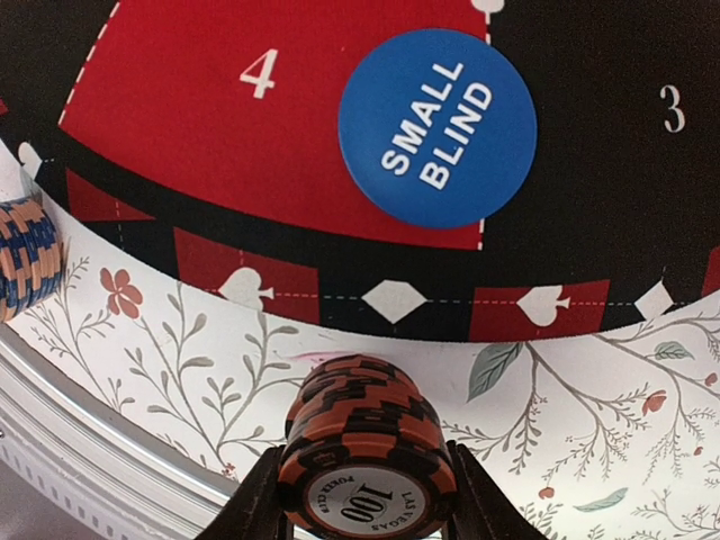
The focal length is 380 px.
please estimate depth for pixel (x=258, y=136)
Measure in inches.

3.6 inches

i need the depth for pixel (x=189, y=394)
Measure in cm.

12.1 centimeters

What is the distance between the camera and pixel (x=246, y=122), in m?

0.090 meters

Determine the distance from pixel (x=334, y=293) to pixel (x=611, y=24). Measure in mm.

108 millimeters

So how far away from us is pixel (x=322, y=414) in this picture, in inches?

3.0 inches

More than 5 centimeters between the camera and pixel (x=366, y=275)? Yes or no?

yes

